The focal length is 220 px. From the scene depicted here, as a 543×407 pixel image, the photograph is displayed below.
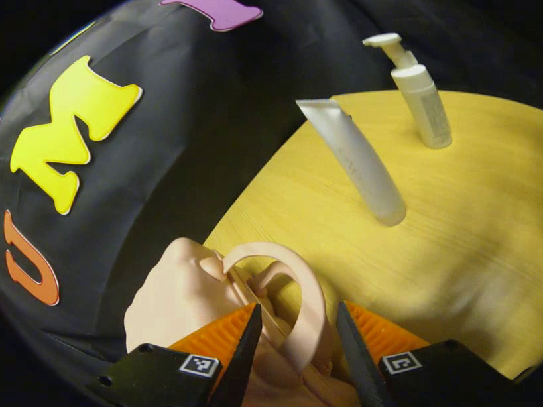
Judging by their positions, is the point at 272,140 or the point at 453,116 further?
the point at 272,140

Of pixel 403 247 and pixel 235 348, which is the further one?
pixel 403 247

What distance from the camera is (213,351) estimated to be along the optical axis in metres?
0.072

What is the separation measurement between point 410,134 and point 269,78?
34.0cm

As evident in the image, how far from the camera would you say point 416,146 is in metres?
0.248

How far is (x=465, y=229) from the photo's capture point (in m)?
0.144

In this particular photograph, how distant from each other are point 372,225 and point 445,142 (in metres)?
0.176

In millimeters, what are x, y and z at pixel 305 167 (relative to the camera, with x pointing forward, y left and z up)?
(392, -64, 79)

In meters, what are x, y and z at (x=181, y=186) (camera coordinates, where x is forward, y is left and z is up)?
(0.431, 0.197, 0.044)

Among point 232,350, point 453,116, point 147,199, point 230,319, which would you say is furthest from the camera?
point 147,199

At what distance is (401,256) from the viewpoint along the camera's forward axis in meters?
0.182

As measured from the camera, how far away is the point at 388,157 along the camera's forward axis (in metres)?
0.273

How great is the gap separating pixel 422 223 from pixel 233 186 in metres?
0.395

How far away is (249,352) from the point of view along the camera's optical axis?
0.274 ft

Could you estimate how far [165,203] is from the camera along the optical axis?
16.81 inches

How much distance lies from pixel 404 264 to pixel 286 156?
0.357 m

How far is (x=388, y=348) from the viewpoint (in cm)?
6.2
